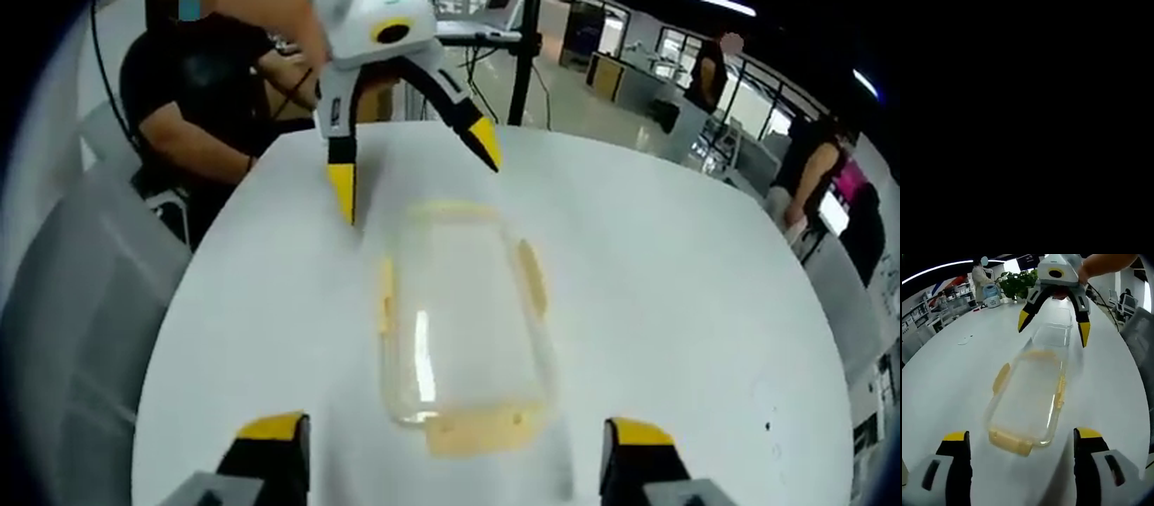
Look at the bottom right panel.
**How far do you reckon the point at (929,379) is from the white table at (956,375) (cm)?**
Around 14 cm.

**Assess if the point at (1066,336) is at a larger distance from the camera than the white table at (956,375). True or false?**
true

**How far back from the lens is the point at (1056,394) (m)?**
Somewhere near 0.19 m.

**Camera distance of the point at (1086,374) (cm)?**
Roughly 20 cm from the viewpoint.

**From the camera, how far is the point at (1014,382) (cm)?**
21 cm.

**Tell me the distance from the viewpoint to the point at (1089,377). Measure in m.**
It's roughly 0.20 m from the lens.

